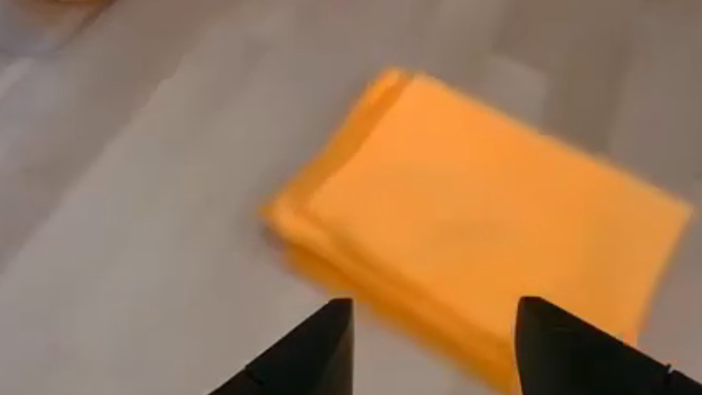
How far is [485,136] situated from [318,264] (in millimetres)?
133

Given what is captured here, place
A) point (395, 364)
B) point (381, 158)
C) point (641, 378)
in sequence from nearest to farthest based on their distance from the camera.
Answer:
point (641, 378)
point (395, 364)
point (381, 158)

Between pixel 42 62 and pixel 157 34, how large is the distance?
0.244 feet

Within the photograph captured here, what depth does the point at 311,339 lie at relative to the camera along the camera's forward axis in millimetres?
85

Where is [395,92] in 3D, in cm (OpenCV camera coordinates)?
(2.9, -6.7, 36.6)

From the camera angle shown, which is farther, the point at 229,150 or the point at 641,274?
the point at 229,150

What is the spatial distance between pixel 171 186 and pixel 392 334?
0.504ft

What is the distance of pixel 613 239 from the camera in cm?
31.6

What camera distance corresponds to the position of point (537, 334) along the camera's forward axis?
0.089 m

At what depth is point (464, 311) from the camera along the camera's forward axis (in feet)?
0.973

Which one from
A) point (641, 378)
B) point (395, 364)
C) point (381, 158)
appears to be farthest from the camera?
point (381, 158)

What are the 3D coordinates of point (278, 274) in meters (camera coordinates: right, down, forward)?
(-0.039, 0.042, 0.308)

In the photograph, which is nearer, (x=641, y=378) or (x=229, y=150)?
(x=641, y=378)

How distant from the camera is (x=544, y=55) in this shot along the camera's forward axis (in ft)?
1.353

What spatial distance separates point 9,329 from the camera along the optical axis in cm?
28.5

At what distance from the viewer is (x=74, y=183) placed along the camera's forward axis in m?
0.333

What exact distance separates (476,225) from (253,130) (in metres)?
0.149

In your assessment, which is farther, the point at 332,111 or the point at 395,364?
the point at 332,111

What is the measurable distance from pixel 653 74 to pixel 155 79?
0.348 m

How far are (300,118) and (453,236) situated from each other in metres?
0.124

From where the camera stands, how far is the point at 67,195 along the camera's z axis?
32.9 centimetres

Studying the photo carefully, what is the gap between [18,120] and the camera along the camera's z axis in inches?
14.01

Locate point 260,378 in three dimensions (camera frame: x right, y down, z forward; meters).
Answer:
(-0.012, 0.023, 0.072)
